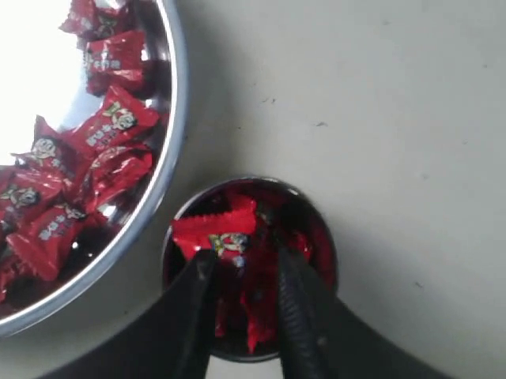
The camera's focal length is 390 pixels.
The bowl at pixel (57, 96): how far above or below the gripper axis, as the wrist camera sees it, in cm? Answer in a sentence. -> I'd say 3.6 cm up.
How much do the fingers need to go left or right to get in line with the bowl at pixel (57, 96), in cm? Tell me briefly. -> About 10.3 cm left, I think.
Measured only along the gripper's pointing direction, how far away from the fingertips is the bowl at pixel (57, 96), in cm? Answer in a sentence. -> It's 11.2 cm.
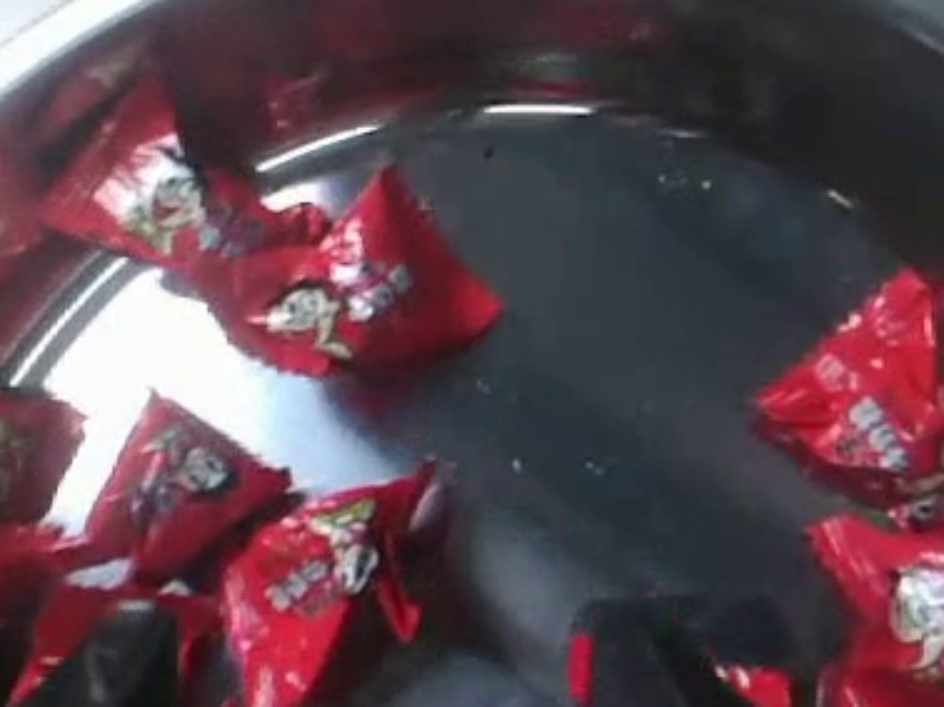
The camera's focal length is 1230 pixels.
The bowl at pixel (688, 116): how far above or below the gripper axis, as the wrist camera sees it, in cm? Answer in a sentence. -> I'd say 4.0 cm up.
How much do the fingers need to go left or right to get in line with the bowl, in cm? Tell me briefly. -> About 4.9 cm right, I think.
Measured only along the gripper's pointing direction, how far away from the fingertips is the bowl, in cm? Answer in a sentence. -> It's 9.6 cm.
